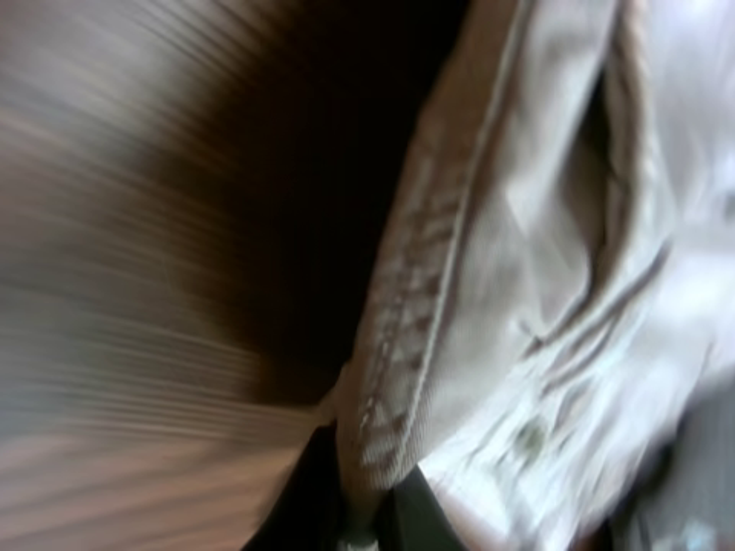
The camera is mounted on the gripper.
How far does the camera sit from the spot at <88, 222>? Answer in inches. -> 5.0 in
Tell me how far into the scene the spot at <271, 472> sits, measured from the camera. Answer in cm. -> 20.5 cm
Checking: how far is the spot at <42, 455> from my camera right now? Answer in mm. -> 142 mm
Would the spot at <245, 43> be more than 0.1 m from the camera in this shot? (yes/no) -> yes
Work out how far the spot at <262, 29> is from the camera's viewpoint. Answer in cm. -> 13.5 cm
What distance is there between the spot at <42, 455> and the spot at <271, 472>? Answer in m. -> 0.089 m
